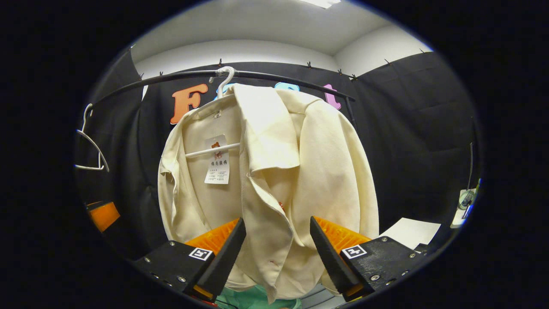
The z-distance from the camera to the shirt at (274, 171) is 157 mm.
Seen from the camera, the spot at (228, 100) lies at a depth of 207 mm.
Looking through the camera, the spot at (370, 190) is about 136 mm away.
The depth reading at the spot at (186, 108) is 725 mm.
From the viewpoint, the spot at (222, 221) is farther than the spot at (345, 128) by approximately 62 mm.
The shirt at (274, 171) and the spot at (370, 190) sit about 124 mm from each other.
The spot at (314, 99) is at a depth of 158 mm.
